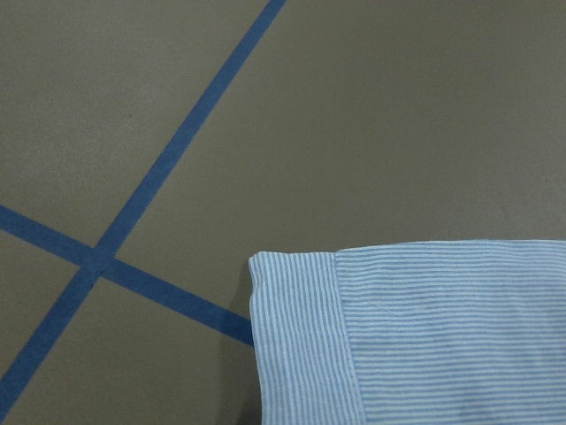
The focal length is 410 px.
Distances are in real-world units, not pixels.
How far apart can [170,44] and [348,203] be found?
0.147m

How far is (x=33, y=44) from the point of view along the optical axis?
0.773 ft

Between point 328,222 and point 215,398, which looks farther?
point 328,222

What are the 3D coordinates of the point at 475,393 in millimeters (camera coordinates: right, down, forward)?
(84, 78, 180)

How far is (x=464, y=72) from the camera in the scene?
283 mm

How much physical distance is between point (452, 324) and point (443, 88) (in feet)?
0.519

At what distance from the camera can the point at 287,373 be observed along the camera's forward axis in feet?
0.530

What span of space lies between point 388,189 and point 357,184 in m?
0.018

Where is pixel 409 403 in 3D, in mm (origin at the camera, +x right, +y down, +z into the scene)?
(53, 79, 172)

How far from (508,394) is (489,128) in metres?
0.159

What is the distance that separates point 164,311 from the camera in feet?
0.590

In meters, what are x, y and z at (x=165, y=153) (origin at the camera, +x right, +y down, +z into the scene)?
(-0.062, -0.032, 0.216)

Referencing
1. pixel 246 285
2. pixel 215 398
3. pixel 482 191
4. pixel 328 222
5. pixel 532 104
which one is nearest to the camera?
pixel 215 398

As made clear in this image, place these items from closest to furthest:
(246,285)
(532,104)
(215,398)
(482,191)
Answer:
1. (215,398)
2. (246,285)
3. (482,191)
4. (532,104)

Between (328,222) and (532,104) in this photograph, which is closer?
(328,222)

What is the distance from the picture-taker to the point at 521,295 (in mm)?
208

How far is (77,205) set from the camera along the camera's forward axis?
0.195 metres

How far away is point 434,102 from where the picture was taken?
0.265 m

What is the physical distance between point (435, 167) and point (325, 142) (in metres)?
0.066

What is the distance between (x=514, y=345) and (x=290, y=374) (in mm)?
112

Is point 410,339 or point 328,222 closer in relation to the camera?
point 410,339

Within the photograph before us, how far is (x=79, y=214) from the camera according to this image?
7.63 inches

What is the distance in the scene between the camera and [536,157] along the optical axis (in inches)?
10.13
